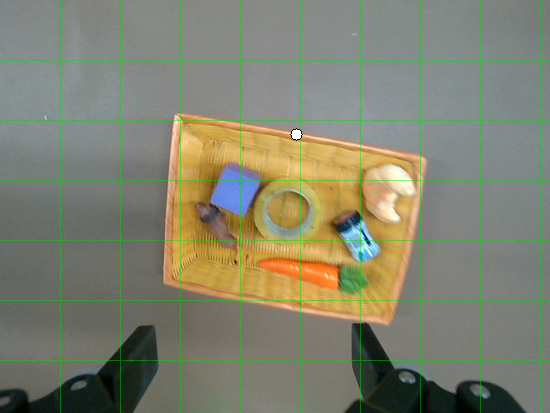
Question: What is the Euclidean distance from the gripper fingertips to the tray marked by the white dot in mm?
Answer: 376 mm

